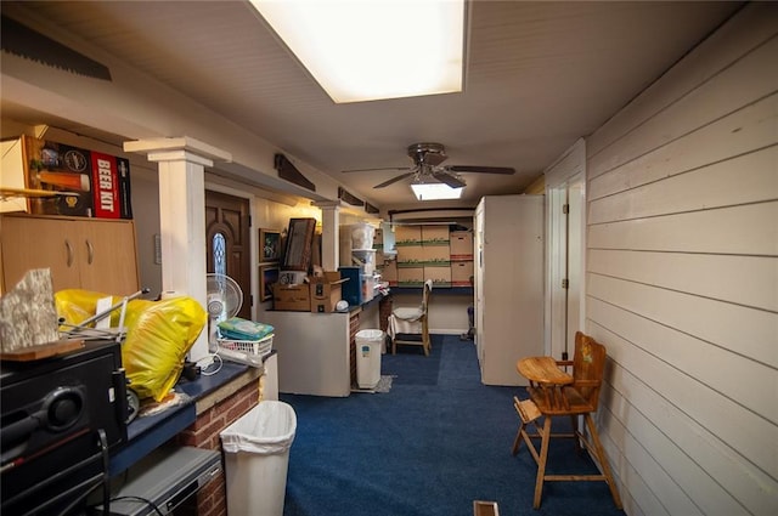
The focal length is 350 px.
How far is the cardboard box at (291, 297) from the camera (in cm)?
359.0
